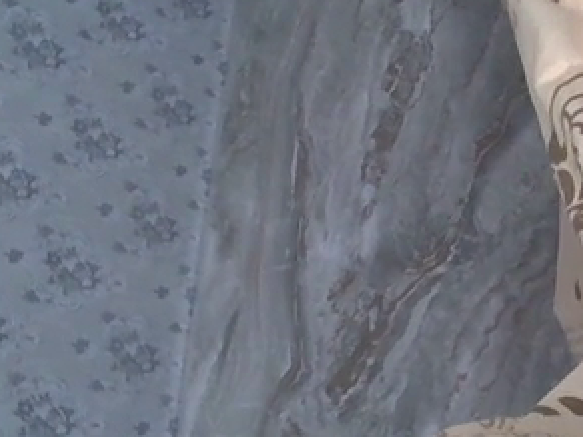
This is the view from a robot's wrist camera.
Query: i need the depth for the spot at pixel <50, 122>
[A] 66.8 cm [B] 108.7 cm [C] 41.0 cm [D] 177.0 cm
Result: A
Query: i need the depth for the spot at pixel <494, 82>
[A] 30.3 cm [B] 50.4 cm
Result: B
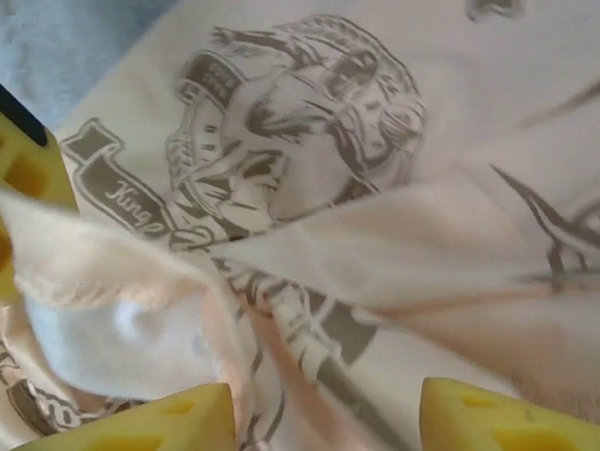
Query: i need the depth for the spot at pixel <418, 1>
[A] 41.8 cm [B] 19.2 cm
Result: B
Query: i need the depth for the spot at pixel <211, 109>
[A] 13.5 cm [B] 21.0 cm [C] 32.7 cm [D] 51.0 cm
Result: B
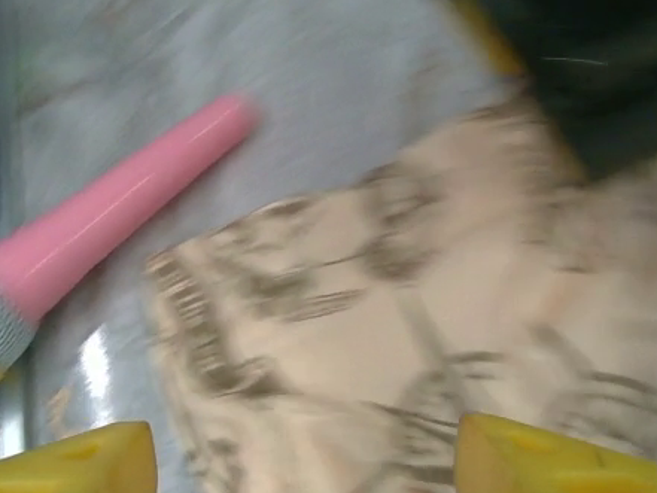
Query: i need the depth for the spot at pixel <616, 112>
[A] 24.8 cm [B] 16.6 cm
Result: B
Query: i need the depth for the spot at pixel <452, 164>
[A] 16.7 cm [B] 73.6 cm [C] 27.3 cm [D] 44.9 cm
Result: C
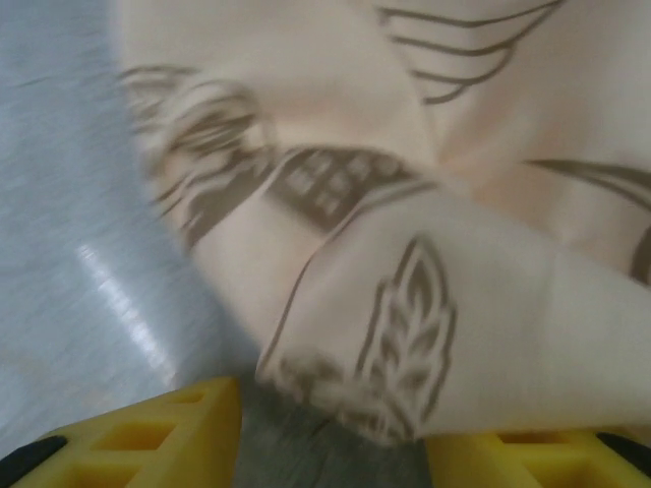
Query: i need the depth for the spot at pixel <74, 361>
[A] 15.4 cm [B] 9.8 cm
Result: B
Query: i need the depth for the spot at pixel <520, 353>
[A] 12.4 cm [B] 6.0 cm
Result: B
